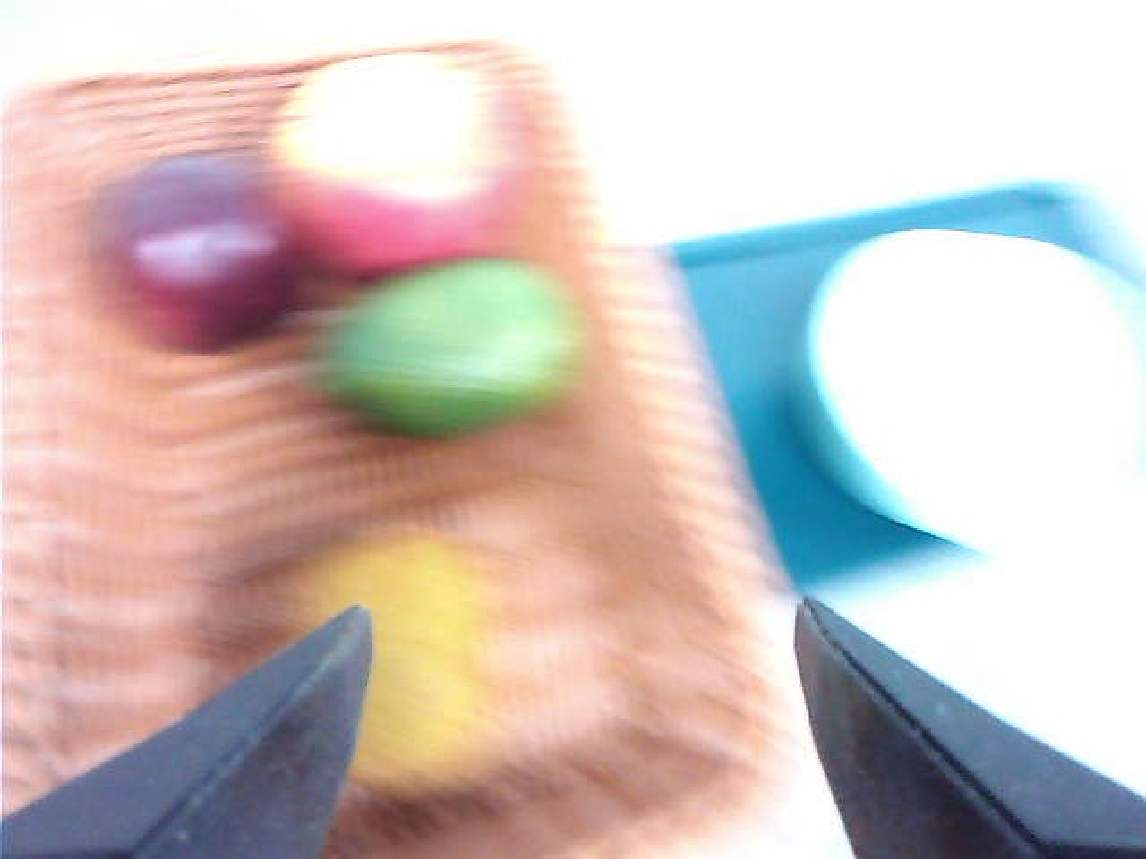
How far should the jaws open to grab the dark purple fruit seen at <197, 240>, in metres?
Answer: Roughly 0.051m.
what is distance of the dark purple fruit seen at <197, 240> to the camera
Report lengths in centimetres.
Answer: Roughly 24.4cm.
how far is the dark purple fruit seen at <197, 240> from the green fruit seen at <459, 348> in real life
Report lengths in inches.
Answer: Roughly 3.3in.
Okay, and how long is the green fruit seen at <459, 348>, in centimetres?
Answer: Roughly 8.8cm.
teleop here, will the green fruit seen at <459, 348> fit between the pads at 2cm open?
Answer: No.
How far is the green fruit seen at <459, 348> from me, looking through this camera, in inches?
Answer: Roughly 9.9in.
